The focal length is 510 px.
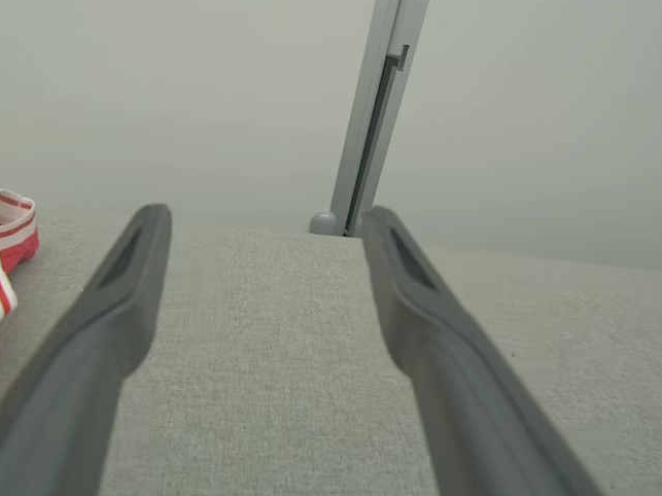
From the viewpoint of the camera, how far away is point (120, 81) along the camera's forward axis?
2.078 ft

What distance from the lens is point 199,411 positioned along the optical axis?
26.1 cm

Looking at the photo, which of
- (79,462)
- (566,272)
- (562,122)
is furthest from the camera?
(562,122)

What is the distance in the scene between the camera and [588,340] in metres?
0.38

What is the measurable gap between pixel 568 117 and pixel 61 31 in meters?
0.71

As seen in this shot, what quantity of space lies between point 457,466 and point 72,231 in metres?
0.40

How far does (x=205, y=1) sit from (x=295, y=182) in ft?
0.93

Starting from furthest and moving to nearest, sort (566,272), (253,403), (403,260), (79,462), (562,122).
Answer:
(562,122), (566,272), (253,403), (403,260), (79,462)

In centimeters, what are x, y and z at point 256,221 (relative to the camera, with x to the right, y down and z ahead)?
(-11.5, -3.9, 77.0)

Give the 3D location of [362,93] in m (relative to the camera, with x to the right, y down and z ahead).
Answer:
(0.044, -0.215, 0.690)

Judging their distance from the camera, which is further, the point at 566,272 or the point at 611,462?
the point at 566,272

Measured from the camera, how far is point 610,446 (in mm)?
298

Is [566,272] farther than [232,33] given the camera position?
No

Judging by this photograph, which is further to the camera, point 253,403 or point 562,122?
point 562,122

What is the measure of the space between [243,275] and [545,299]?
24.1 cm

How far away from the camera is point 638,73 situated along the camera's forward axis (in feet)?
2.35

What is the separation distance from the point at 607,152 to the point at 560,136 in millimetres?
83

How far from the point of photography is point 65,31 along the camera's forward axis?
1.935 ft

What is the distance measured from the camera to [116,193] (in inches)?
28.31

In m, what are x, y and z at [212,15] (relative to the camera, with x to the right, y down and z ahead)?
(-0.151, -0.297, 0.605)

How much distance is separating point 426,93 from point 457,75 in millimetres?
47

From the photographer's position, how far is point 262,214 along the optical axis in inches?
30.14

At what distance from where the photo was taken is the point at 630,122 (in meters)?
0.76
